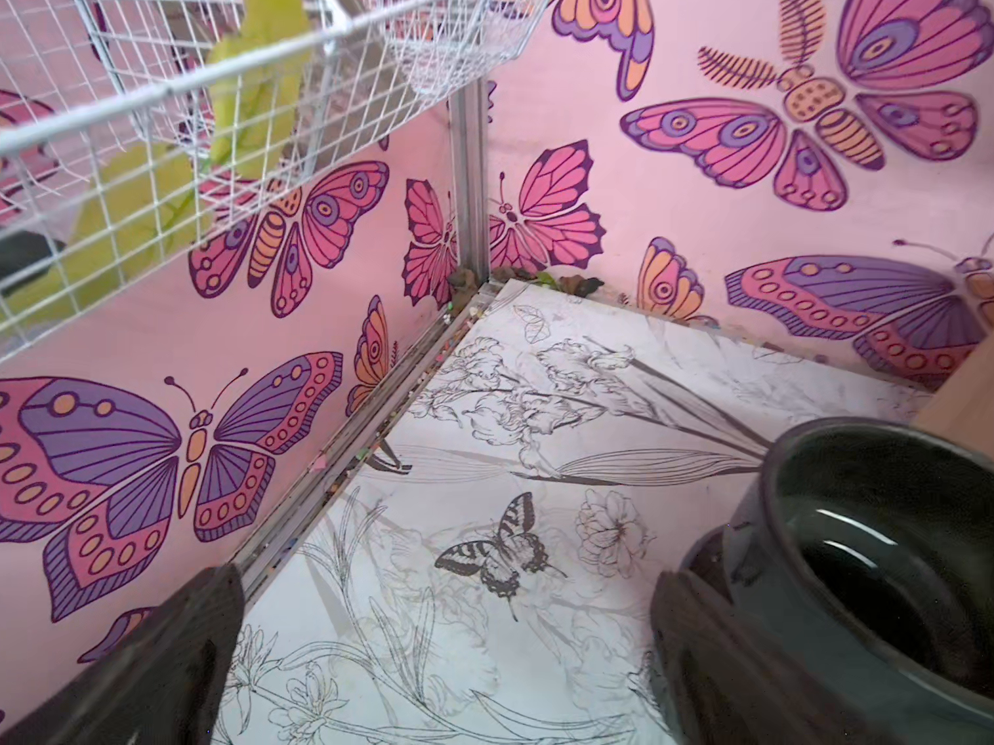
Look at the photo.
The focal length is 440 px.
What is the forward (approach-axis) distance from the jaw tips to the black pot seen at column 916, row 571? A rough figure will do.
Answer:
0.05 m
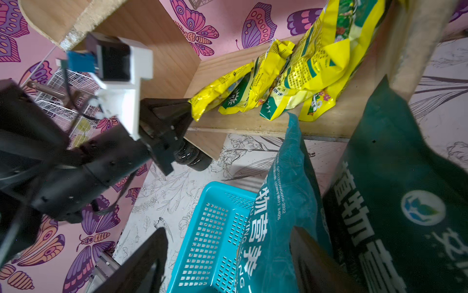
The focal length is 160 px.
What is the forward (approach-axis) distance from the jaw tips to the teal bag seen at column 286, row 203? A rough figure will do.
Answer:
0.06 m
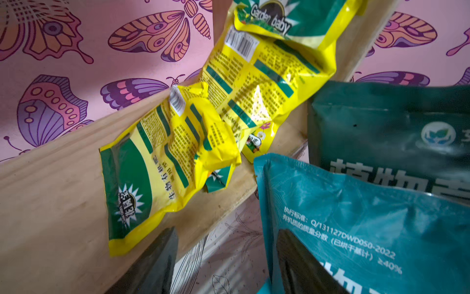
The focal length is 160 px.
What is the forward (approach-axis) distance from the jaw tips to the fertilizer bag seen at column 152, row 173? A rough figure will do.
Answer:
0.06 m
